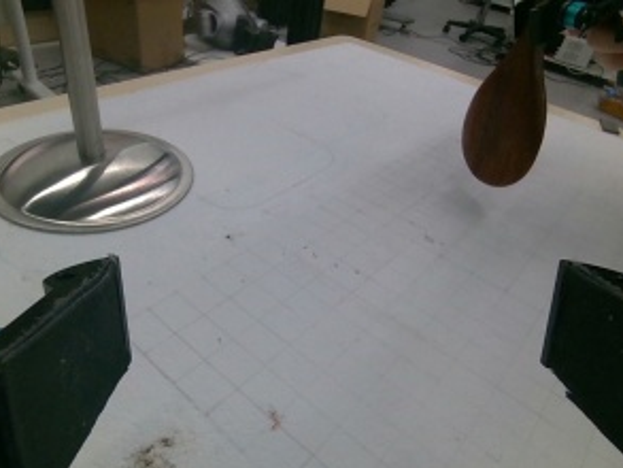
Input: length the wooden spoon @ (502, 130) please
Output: around 10.2 cm
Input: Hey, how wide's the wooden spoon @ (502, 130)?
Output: around 5.3 cm
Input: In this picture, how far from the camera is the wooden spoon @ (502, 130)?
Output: around 33.8 cm
